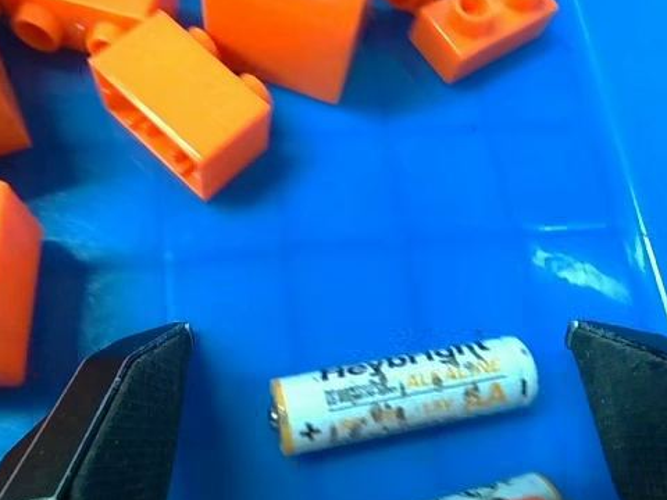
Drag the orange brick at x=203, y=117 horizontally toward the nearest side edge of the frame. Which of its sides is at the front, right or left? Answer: Left
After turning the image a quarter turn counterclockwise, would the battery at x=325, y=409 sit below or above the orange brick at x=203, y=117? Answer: Above
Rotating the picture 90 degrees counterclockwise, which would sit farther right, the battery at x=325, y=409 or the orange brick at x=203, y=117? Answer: The battery
